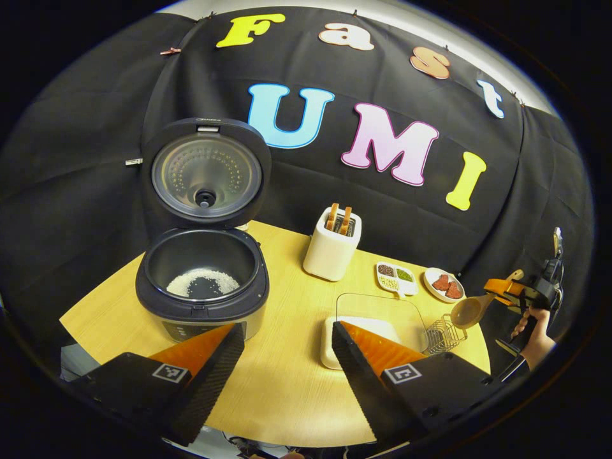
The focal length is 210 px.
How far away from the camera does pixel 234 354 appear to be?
0.112 m

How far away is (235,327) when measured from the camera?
0.434ft

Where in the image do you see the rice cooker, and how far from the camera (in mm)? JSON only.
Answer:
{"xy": [203, 280], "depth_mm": 390}

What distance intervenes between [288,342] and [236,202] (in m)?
0.345

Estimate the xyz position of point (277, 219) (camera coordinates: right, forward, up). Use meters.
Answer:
(-0.116, 0.831, 0.046)

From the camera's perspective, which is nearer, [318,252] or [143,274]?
[143,274]

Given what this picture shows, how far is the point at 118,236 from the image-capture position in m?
0.654

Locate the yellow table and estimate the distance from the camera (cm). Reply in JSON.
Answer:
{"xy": [285, 382], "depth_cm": 27.1}

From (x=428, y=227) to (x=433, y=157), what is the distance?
1.100 feet

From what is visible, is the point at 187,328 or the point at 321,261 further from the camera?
the point at 321,261

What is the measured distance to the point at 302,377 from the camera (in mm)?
288

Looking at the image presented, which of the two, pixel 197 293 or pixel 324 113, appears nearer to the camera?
pixel 197 293

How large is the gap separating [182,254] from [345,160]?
2.073 ft

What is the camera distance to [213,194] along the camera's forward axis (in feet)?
1.182

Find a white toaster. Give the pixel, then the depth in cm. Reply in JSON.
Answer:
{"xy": [333, 247], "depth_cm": 51.6}

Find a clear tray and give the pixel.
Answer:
[380,312]

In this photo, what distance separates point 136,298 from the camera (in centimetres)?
32.4

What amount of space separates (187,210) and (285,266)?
33.9 cm

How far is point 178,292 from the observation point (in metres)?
0.336

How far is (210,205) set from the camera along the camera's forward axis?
0.369 meters

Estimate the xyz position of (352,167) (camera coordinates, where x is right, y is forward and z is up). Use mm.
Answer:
(176, 715, 259)
